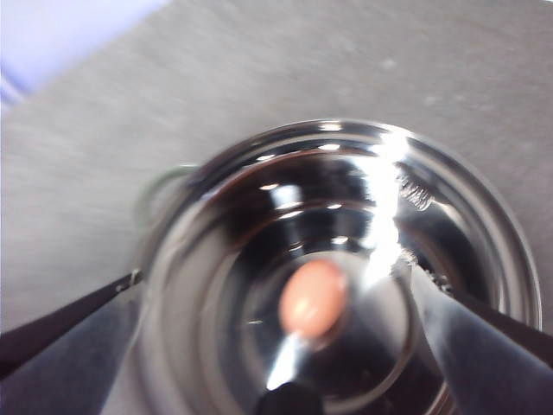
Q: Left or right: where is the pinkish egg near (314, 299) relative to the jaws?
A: Hmm, right.
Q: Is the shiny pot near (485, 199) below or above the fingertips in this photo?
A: The shiny pot near (485, 199) appears above the fingertips in the photo.
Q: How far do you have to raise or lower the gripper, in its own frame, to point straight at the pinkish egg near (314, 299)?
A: Go 0.085 m down.
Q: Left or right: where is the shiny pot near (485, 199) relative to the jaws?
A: Hmm, right.
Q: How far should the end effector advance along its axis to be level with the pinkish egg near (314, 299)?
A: The pinkish egg near (314, 299) is 0.113 m ahead.
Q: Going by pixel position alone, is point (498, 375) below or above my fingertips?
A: Point (498, 375) appears below the fingertips in the image.
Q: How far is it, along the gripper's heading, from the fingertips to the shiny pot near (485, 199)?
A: 0.098 m along the approach axis.
